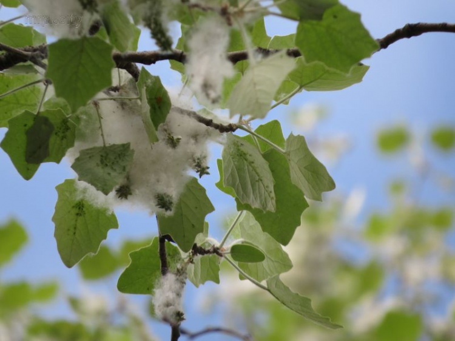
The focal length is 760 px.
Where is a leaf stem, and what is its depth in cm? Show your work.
Location: (262, 139)
Edge pixels: (238, 125), (285, 152)
Span in pixels = √((285 - 238)² + (152 - 125)²) = 54 px
True span ≈ 2.9 cm
Depth = focal length · true span / span in pixels = 760 · 2.9 / 54 = 40.8 cm
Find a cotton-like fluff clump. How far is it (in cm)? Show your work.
Location: (148, 157)
Edge pixels: (70, 150), (206, 156)
Span in pixels = √((206 - 70)² + (156 - 150)²) = 136 px
True span ≈ 7.1 cm
Depth = focal length · true span / span in pixels = 760 · 7.1 / 136 = 39.7 cm
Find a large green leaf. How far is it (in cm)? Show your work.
Location: (281, 188)
Edge pixels: (270, 121), (284, 244)
Span in pixels = √((284 - 270)² + (244 - 121)²) = 124 px
True span ≈ 6.9 cm
Depth = focal length · true span / span in pixels = 760 · 6.9 / 124 = 42.3 cm
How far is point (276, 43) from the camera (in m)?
0.432
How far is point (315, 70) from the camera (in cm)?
41.3
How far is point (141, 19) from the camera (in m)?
0.338
